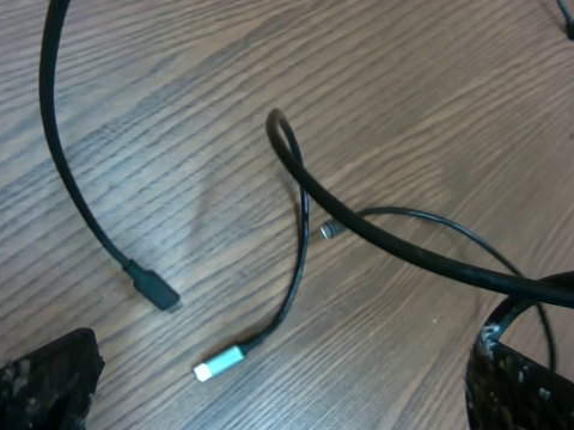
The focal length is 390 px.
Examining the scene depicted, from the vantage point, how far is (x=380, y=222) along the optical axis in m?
0.295

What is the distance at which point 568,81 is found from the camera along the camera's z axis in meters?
0.430

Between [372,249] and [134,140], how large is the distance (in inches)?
7.04

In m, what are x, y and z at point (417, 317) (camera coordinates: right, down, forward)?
(0.101, 0.079, 0.299)

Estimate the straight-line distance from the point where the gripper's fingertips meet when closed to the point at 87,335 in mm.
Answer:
47

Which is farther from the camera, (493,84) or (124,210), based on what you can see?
(493,84)

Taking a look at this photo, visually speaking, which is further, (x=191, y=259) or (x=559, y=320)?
(x=559, y=320)

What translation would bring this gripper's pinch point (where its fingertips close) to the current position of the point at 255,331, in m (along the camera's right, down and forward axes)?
(-0.020, 0.039, 0.149)

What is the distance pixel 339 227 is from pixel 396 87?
0.437ft

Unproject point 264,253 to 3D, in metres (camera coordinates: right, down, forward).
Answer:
(-0.014, 0.025, 0.254)

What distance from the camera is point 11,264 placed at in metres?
0.196

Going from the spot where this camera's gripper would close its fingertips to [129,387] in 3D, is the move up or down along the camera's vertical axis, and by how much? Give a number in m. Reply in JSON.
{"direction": "down", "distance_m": 0.060}

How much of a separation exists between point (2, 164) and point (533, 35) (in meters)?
0.494

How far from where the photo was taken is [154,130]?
234mm

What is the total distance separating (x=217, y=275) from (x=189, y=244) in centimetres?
2.5

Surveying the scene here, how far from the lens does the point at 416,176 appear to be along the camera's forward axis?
1.039 ft

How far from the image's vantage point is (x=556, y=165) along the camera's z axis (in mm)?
400

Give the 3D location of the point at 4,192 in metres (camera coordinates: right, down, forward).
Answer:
(-0.145, -0.011, 0.199)

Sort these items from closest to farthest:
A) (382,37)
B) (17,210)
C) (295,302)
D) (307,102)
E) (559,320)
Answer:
(17,210)
(295,302)
(307,102)
(382,37)
(559,320)

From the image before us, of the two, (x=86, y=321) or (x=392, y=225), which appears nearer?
(x=86, y=321)

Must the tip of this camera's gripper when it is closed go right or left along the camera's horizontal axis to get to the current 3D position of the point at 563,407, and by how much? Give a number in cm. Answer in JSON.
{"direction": "right", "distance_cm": 4.7}

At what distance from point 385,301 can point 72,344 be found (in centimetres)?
24.0

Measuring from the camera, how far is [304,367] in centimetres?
25.5

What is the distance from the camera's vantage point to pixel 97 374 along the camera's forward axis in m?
0.097

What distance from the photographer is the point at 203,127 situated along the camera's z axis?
0.812ft

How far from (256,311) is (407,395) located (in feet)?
0.448

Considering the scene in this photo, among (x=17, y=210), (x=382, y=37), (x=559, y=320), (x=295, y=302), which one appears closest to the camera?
(x=17, y=210)
